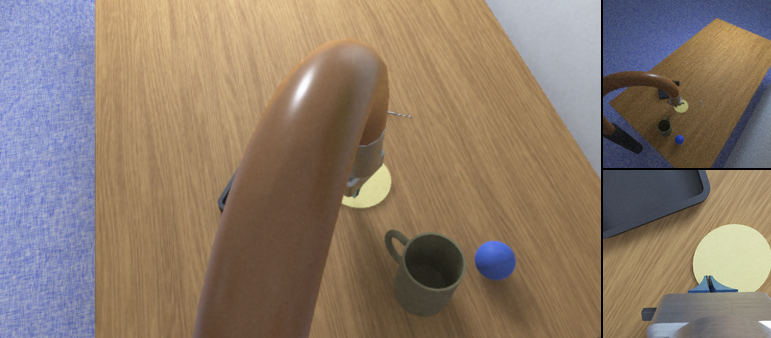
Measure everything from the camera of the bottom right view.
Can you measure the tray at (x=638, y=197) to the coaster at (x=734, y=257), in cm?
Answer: 13.0 cm
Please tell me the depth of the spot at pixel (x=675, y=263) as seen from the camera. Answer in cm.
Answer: 17.7 cm
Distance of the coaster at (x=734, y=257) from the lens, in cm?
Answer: 16.7 cm
